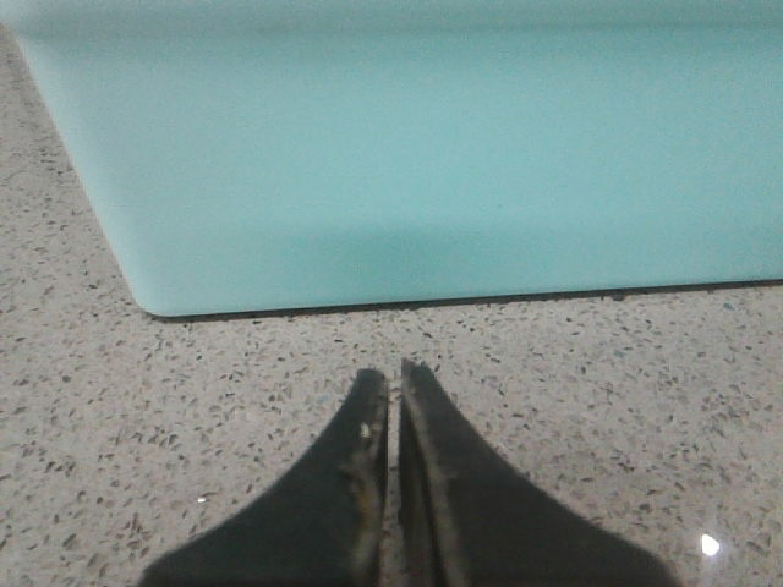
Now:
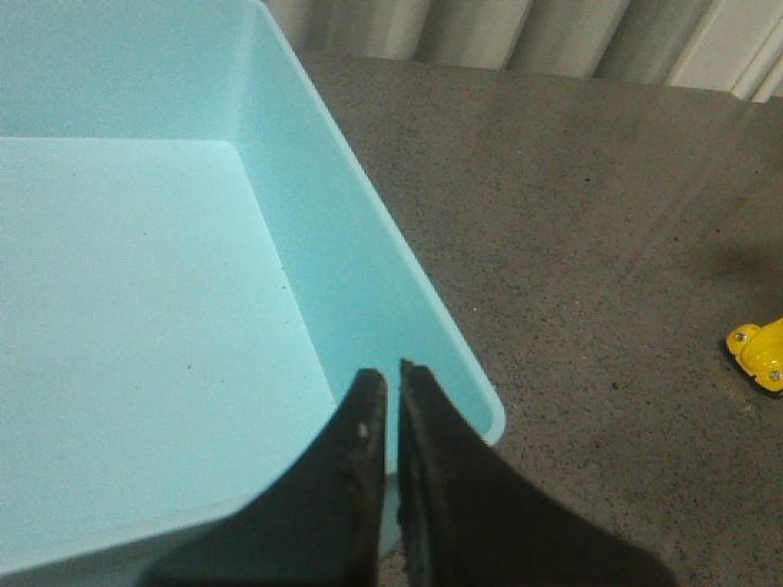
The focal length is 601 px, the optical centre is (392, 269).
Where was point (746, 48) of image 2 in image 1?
out of view
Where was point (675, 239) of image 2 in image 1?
out of view
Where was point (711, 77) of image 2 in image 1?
out of view
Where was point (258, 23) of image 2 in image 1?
out of view
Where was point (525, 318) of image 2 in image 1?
out of view
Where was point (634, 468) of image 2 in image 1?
out of view
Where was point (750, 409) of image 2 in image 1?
out of view
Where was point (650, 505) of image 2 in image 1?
out of view
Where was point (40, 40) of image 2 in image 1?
out of view
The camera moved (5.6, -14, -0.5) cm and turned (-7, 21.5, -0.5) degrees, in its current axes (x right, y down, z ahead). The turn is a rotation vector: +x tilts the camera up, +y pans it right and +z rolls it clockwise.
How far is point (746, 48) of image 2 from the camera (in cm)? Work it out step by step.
Same point in image 1: out of view, so can't triangulate
Estimated depth ≈ 77.8 cm
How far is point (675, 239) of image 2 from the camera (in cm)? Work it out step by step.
Same point in image 1: out of view, so can't triangulate
Estimated depth ≈ 50.4 cm
